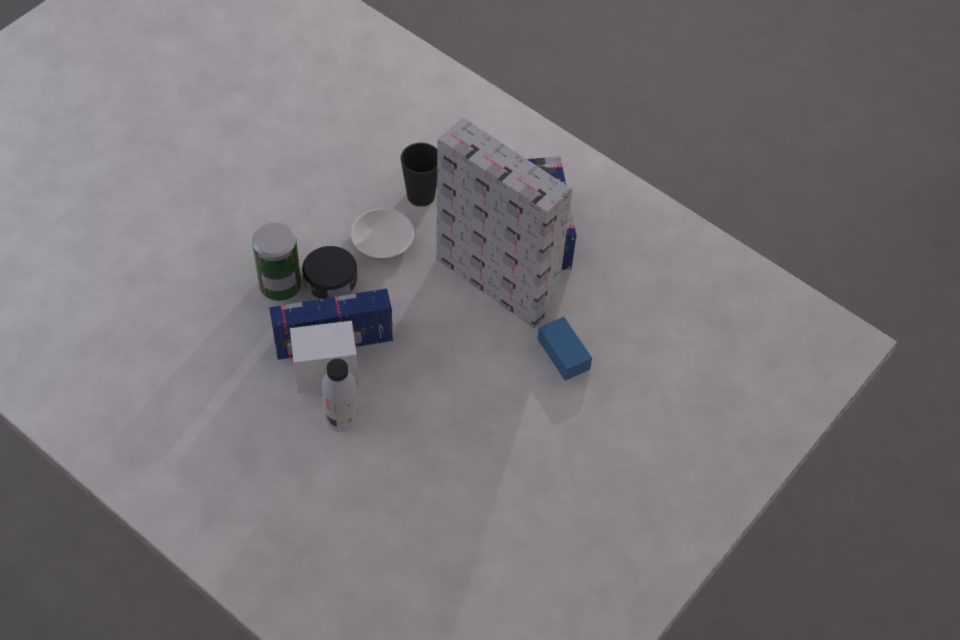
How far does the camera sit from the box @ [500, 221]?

~2.07 meters

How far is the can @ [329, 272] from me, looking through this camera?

~2.21 meters

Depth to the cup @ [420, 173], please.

~2.25 meters

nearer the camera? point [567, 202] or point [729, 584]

Point [567, 202]

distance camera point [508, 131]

~2.43 meters

